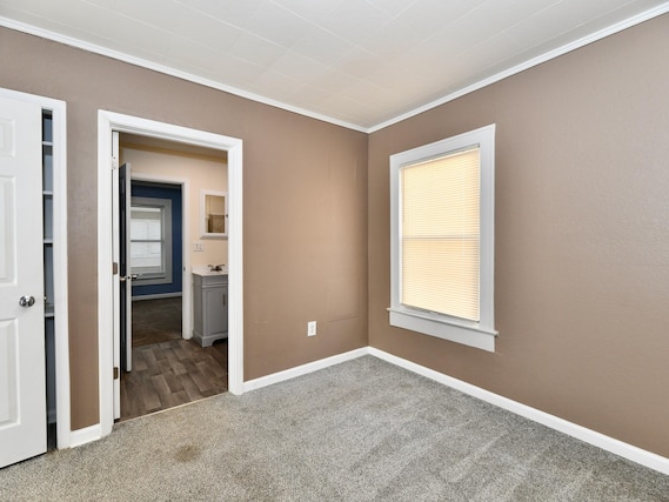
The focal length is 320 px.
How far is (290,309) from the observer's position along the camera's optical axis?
304 cm

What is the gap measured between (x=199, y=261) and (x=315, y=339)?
7.45 feet

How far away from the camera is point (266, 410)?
2.44 meters

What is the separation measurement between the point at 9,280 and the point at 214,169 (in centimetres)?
311

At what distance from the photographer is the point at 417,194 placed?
10.1 feet

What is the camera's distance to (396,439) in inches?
81.4

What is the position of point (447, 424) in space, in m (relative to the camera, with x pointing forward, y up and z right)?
(2.21, -1.21, 0.79)

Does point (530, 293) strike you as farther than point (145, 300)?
No

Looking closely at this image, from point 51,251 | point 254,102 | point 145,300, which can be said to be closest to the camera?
point 51,251

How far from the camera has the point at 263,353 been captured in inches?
113

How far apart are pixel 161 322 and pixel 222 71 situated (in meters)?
4.19

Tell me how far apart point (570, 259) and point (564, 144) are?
76cm

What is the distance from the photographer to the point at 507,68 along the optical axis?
2.32m

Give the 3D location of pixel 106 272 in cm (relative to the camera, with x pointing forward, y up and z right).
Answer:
(215, -14, -149)

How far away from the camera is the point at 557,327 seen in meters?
2.12

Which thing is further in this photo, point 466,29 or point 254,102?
point 254,102

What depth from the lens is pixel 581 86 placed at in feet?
6.54

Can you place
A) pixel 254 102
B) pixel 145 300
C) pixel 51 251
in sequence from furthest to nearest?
pixel 145 300 → pixel 254 102 → pixel 51 251

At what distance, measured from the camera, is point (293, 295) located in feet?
10.1

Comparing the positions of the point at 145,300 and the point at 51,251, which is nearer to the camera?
the point at 51,251

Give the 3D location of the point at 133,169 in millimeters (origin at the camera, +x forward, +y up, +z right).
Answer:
(4060, 1006, -2486)

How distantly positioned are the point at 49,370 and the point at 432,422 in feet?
8.49

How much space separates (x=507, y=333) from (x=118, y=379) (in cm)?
287
